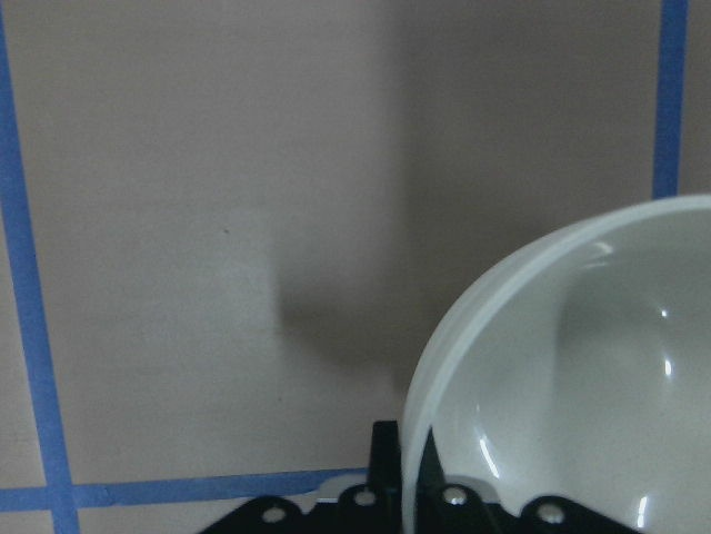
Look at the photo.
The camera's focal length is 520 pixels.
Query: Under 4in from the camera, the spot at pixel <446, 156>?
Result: no
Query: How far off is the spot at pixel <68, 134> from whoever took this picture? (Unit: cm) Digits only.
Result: 18.2
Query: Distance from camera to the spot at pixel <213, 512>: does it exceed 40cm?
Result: no
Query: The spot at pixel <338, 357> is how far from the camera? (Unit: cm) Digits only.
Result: 19.9
